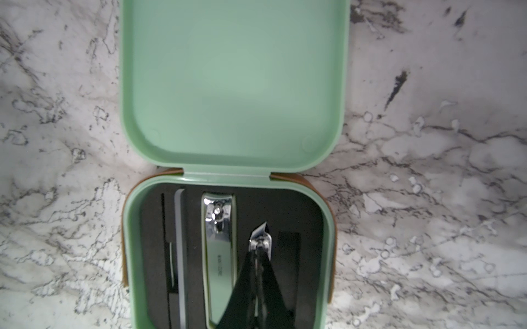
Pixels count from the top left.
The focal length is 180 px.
Q1. How far should the fingers shift up or down, in the wrist frame, to be in line with the small green-handled clipper at (218, 209)? Tell me briefly.
A1. I'd say 25 mm up.

Q2. Is the small green-handled clipper at (218, 209) further left than the gripper is?
A2. yep

Q3. the depth at the small green-handled clipper at (218, 209)? Tell me briefly.
A3. 94 mm.

